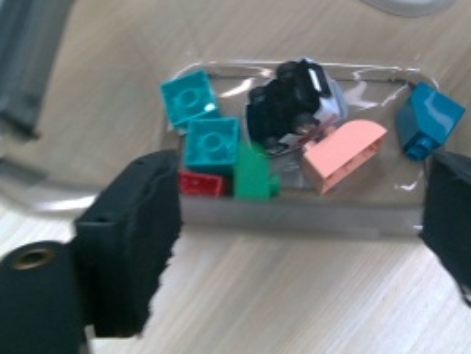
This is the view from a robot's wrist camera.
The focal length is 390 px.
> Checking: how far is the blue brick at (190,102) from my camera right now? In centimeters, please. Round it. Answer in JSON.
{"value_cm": 26}
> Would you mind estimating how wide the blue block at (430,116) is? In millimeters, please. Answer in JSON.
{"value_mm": 34}
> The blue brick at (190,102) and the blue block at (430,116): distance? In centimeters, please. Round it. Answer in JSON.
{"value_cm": 15}
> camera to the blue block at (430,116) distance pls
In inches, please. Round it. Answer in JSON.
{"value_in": 9}
